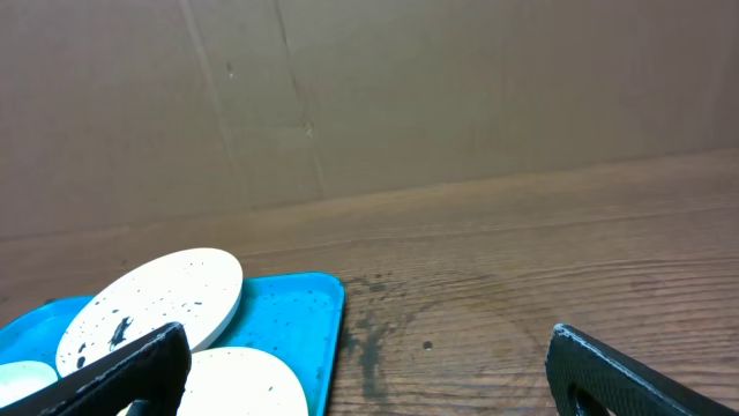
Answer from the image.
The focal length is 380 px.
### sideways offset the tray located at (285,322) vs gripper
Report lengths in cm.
8.2 to the left

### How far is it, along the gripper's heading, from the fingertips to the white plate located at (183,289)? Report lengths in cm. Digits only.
28.4

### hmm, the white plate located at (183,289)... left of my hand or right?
left

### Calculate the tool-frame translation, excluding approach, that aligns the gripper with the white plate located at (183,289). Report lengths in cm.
21.7 to the left; 19.9 down

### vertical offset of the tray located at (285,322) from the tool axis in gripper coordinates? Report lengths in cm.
19.1 down

